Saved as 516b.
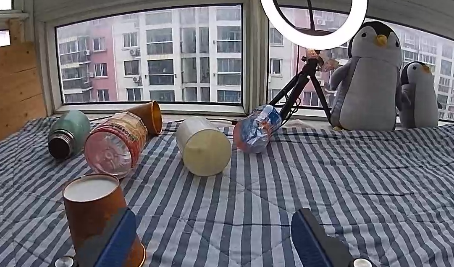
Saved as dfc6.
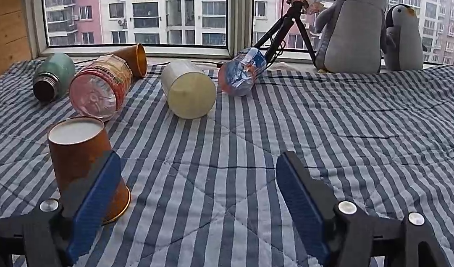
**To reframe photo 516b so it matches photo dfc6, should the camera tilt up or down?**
Down.

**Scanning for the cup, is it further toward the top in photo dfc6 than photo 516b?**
Yes.

